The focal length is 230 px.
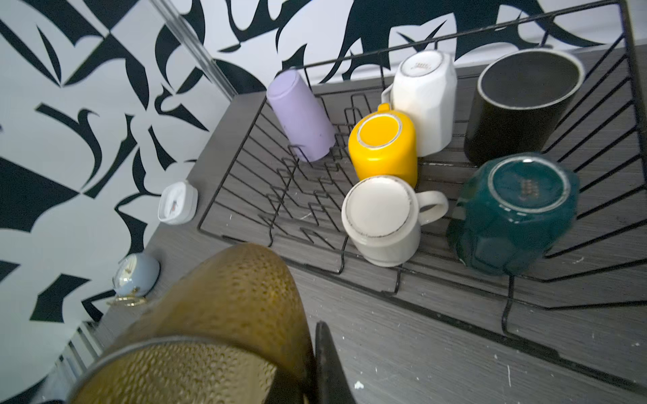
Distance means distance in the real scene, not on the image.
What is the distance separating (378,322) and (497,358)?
0.12 meters

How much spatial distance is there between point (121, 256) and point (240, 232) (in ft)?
1.31

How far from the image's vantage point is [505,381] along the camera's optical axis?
0.737 ft

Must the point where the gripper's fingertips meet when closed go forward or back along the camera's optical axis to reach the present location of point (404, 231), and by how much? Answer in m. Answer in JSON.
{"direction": "forward", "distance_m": 0.133}

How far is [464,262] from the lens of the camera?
0.825ft

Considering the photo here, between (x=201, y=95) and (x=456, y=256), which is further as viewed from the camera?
(x=201, y=95)

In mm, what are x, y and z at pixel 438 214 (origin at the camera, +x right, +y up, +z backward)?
(154, -12, -266)

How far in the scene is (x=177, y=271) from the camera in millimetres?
497

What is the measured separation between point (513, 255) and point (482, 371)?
0.423 feet

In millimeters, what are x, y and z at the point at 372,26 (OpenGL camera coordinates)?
(129, 339, -458)

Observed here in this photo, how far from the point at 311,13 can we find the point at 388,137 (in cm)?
39.3

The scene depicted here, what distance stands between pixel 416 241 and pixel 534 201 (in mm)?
117

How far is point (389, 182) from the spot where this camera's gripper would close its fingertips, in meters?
0.20

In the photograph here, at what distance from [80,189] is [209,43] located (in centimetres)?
48.9

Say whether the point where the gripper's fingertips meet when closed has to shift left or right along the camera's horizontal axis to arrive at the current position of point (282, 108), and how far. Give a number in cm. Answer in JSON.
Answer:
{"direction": "left", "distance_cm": 4.0}

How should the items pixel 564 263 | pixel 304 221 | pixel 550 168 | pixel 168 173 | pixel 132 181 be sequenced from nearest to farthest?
pixel 550 168, pixel 564 263, pixel 304 221, pixel 132 181, pixel 168 173

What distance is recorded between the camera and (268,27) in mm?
549

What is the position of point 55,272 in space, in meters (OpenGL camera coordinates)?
(-0.573, -0.145, -0.511)

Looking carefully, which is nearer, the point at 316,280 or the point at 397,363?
the point at 397,363

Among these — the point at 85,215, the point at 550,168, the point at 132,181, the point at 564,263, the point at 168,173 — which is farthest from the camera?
the point at 168,173

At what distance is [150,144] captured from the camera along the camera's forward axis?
2.064 feet

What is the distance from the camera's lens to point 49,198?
487mm

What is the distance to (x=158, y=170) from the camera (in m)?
0.66

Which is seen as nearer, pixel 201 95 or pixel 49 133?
pixel 49 133

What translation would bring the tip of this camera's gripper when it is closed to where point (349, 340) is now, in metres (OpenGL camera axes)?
(0.055, -0.118, -0.204)

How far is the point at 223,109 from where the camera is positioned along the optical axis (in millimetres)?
796

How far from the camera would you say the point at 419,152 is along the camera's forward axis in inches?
12.88
